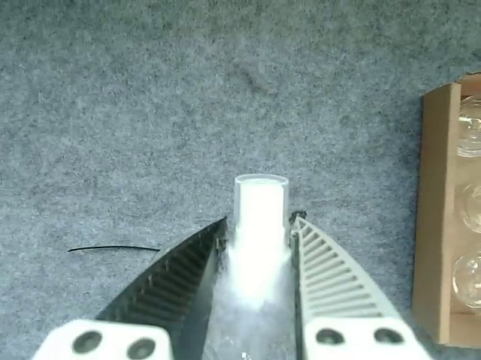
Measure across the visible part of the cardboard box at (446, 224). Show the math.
Physical size ≈ 14.6 cm
Edge pixels: (446, 84), (446, 344)
Size in the image = 344 − 84 = 260 px
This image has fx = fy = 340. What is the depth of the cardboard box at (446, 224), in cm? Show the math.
Depth = focal length × physical size / size in the image = 340 × 14.6 / 260 = 19.1 cm
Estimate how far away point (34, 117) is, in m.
0.25
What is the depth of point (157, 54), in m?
0.23
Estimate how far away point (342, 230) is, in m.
0.23
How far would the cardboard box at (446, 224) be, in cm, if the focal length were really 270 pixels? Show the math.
Depth = focal length × physical size / size in the image = 270 × 14.6 / 260 = 15.2 cm
